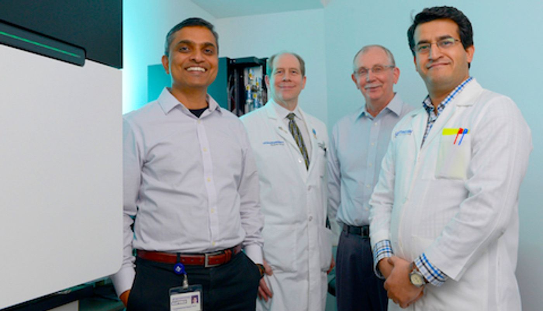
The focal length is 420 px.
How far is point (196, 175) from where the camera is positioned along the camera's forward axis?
161 cm

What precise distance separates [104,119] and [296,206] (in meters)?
1.64

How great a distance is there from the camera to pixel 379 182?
1.87 meters

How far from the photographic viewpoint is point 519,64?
2605 mm

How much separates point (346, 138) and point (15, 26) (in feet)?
6.91

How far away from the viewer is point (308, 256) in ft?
7.51

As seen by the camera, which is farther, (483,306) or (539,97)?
(539,97)

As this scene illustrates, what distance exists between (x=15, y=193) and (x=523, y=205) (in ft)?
8.85

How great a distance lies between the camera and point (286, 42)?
4039mm

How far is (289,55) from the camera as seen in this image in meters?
2.62

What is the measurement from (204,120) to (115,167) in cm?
102

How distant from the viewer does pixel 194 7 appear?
3.78 metres

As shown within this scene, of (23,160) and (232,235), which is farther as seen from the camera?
(232,235)

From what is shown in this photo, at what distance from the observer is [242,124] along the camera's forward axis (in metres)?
1.96

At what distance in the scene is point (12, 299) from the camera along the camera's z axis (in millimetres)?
576

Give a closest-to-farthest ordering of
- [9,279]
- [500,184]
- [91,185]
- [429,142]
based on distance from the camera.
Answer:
[9,279]
[91,185]
[500,184]
[429,142]

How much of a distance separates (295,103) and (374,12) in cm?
156

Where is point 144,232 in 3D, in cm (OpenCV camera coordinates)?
(-47, 29, 156)

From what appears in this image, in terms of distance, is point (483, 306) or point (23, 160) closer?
point (23, 160)

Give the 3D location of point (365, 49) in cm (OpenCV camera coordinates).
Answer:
(57, -64, 251)

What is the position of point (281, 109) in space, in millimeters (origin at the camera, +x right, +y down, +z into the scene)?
(58, -278, 2533)

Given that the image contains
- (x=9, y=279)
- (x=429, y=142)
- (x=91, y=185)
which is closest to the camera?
(x=9, y=279)

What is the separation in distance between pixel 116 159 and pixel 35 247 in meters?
0.20
